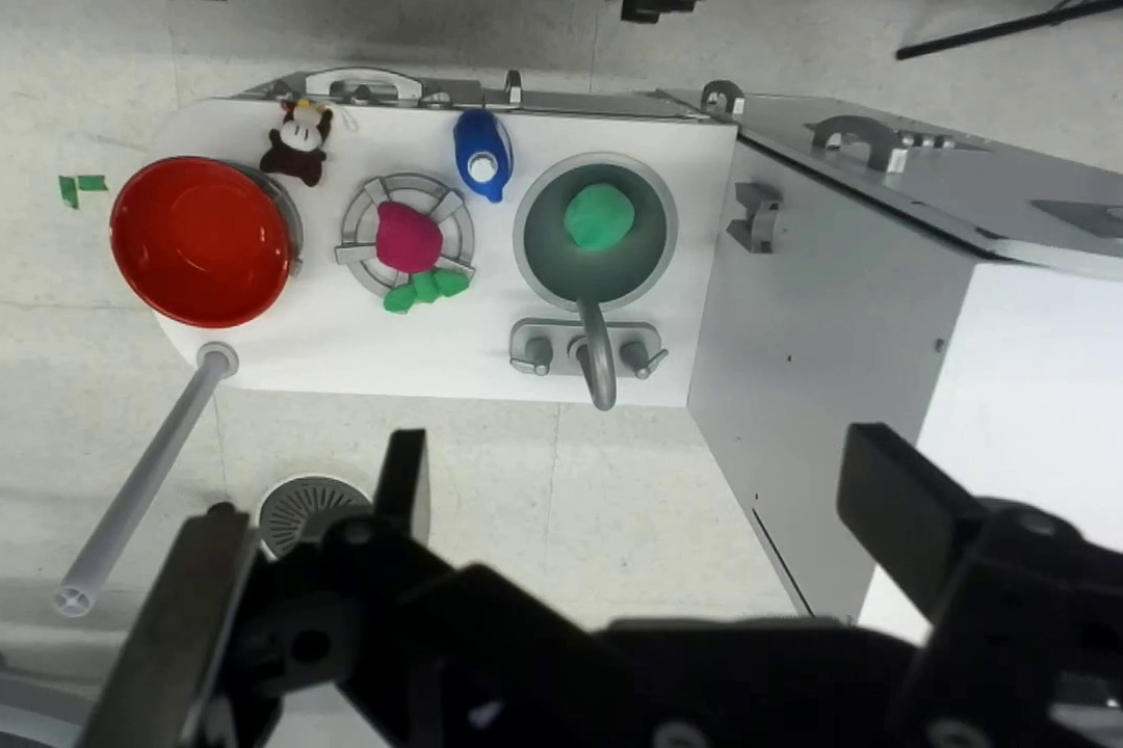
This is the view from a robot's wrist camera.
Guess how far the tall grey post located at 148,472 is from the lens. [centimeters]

Approximately 65.6 centimeters.

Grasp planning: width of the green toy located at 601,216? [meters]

Approximately 0.064 meters.

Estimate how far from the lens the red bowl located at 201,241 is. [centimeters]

Approximately 74.1 centimeters.

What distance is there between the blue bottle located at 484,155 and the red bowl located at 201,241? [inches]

Approximately 11.5 inches.

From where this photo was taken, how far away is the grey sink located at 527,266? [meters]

Approximately 0.762 meters.

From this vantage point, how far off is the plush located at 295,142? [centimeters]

Approximately 70.2 centimeters.

